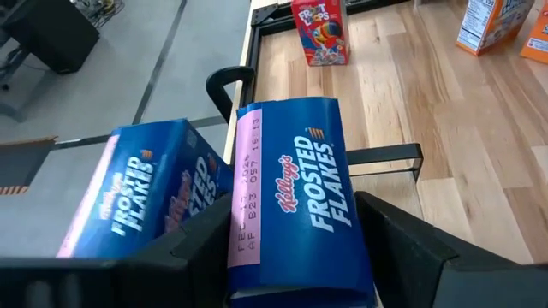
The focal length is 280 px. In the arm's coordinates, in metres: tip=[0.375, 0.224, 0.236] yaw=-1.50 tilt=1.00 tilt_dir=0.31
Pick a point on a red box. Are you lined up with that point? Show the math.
Red box: at (318, 14)
Spot straight below the gripper: (301, 204)
Offset right in the picture ≈ 0.010 m
Offset up in the picture ≈ 0.375 m
Picture right, in the arm's axes = (cos(yaw), sin(yaw)) = (cos(-1.50), sin(-1.50)) = (0.071, -0.997)
Picture up, in the arm's axes = (-sin(yaw), cos(yaw)) = (0.997, 0.071)
Move = offset right × picture right + offset up × picture up = 0.010 × (0.071, -0.997) + 0.375 × (0.997, 0.071) = (0.375, 0.017) m
Goal = tip + move = (0.375, 0.224) + (0.375, 0.017) = (0.750, 0.241) m
Distance to move = √(0.375² + 0.017²) = 0.375 m
Lined up (within 0.02 m)? 0.375 ≥ 0.02, so no
